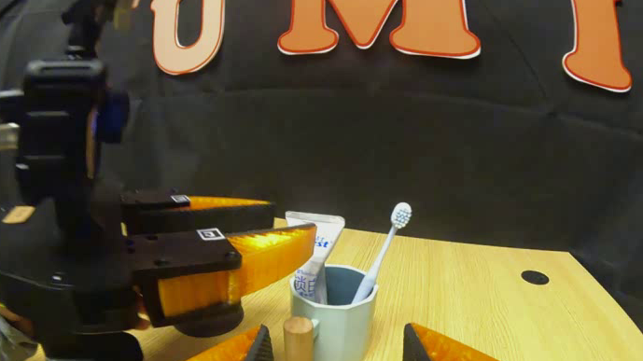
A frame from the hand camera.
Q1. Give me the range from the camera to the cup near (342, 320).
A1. Around 0.202 m

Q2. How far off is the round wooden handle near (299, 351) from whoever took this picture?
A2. Around 0.179 m

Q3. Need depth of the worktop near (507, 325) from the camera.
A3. Around 0.255 m

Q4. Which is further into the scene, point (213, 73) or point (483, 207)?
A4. Point (213, 73)

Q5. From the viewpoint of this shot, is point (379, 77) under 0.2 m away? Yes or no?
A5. No

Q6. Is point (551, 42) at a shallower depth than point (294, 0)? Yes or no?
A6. Yes

